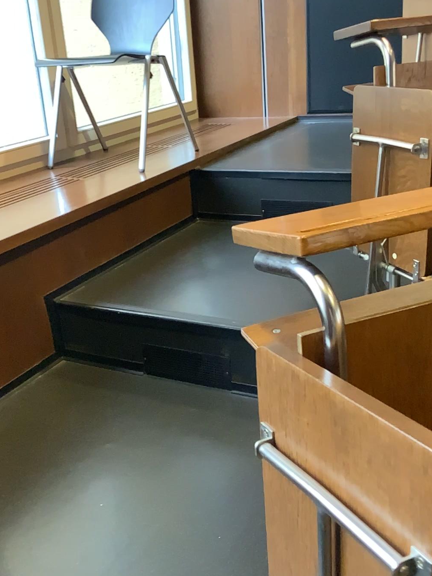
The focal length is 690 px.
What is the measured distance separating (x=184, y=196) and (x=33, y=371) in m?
1.14

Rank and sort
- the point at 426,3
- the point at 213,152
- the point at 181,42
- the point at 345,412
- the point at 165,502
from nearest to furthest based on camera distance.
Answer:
the point at 345,412, the point at 165,502, the point at 426,3, the point at 213,152, the point at 181,42

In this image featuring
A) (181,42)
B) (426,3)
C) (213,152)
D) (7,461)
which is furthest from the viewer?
(181,42)

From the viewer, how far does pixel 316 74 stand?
3865 millimetres

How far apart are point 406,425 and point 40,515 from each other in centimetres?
115

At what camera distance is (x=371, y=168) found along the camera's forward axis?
157 centimetres

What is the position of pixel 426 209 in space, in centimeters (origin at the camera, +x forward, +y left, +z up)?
(85, -26, 10)

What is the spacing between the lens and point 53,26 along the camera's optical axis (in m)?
3.00

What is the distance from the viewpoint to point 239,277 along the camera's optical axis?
230cm

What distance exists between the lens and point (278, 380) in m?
0.78

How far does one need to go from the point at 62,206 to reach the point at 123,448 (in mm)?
914

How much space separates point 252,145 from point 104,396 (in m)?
1.84

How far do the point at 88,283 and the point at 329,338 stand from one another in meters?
1.67

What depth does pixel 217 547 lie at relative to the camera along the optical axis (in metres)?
1.42

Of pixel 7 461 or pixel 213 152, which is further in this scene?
pixel 213 152

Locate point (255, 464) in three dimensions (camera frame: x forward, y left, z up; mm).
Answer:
(1601, -91, -407)

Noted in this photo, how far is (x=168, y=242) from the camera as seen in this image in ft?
8.93

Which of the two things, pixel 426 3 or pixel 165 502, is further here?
pixel 426 3

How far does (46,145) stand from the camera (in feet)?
9.82

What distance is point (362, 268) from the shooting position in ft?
6.61

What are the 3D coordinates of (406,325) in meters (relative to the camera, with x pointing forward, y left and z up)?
(0.84, -0.23, -0.05)

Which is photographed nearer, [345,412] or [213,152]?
[345,412]

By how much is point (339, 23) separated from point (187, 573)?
3.17 metres
